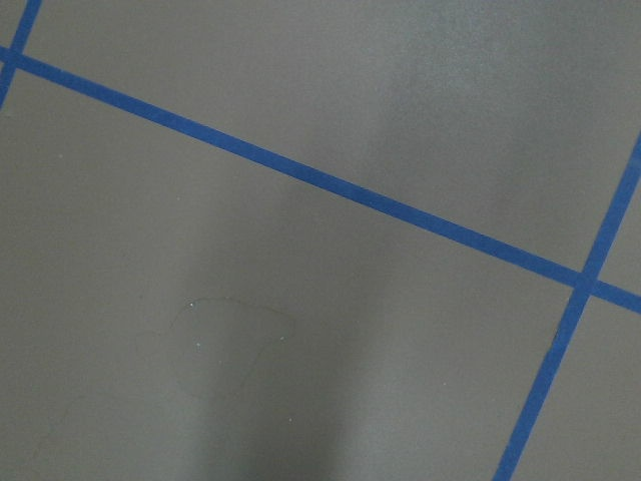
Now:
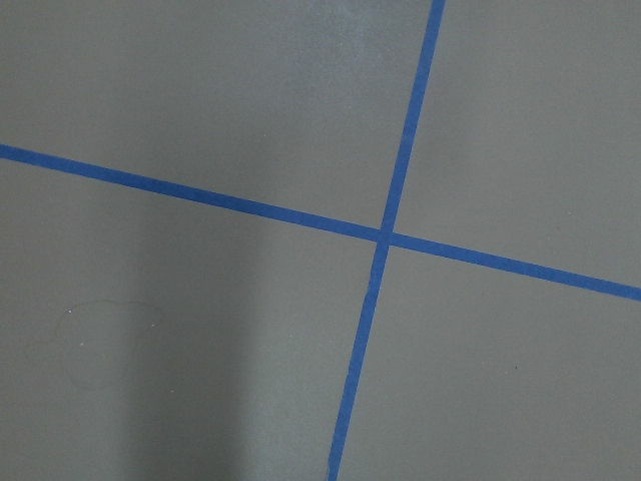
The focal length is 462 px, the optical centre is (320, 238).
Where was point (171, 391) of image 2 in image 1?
[288, 420]
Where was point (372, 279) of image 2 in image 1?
[559, 333]
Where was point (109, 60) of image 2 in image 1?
[285, 23]
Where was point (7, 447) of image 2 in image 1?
[97, 444]
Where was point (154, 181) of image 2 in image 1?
[312, 171]
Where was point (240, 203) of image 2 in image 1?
[409, 212]
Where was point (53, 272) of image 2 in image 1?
[181, 256]
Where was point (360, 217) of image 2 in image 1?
[556, 253]
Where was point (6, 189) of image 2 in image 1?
[147, 155]
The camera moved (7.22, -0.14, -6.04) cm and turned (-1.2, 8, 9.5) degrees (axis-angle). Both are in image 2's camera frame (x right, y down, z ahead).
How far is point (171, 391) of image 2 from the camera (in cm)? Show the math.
Match in image 1: (288, 420)
Lens distortion: small
Corrected for the turn = (288, 420) rotated by (1.2, -8, -9.5) degrees = (253, 420)
Parallax in x = 253 − 171 = 82 px
Pixels from centre = 253 − 320 = -67 px
Depth = (focal length × move right − pixels from centre × move ahead) ÷ parallax = (462 × 7.22 − (-67) × (-6.04)) ÷ 82 = (3335.64 − 404.68) ÷ 82 = 2930.96 ÷ 82 = 35.7 cm
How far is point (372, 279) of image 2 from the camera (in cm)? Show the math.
Match in image 1: (559, 333)
Lens distortion: small
Corrected for the turn = (559, 333) rotated by (1.2, -8, -9.5) degrees = (492, 285)
Parallax in x = 492 − 372 = 120 px
Pixels from centre = 492 − 320 = 172 px
Depth = (focal length × move right − pixels from centre × move ahead) ÷ parallax = (462 × 7.22 − 172 × (-6.04)) ÷ 120 = (3335.64 − (-1038.88)) ÷ 120 = 4374.52 ÷ 120 = 36.5 cm
